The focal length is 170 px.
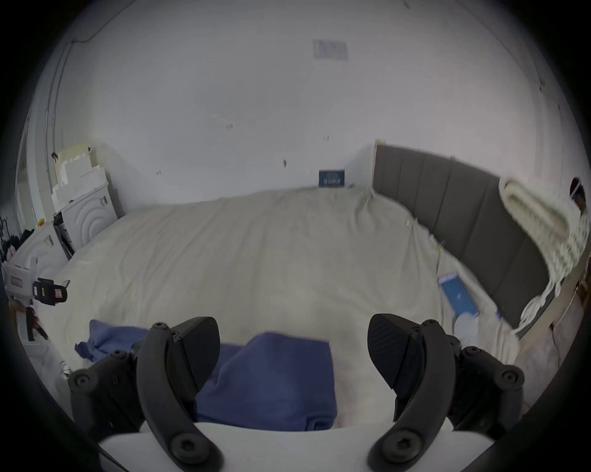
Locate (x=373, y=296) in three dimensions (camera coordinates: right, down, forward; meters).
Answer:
(0.180, 0.140, 0.366)

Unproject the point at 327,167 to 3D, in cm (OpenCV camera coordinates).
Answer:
(21.3, -45.8, 109.2)

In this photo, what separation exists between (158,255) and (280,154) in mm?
891

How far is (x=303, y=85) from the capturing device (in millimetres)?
811

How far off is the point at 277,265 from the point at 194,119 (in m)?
1.129

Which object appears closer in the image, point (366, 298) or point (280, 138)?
point (366, 298)

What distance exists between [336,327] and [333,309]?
1.81 inches

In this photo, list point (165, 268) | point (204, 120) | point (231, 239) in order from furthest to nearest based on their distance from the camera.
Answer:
point (204, 120)
point (231, 239)
point (165, 268)

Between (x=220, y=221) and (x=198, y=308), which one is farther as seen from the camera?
(x=220, y=221)

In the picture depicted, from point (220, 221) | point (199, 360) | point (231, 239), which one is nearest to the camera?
point (199, 360)

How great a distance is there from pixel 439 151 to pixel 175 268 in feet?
5.947

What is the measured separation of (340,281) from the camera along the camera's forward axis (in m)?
0.418

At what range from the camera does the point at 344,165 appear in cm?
108.4

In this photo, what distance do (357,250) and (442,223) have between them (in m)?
0.327

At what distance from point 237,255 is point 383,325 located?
19.59 inches

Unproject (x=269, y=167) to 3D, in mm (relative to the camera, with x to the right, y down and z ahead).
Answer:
(-170, -451, 1078)

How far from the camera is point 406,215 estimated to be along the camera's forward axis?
629 mm

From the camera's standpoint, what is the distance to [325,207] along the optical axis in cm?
79.0

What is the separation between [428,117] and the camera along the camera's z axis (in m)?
0.855

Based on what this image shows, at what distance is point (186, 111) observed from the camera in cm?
82.3

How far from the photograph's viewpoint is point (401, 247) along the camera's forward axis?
493mm

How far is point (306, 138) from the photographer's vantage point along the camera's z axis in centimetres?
99.3

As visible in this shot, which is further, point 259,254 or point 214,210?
point 214,210
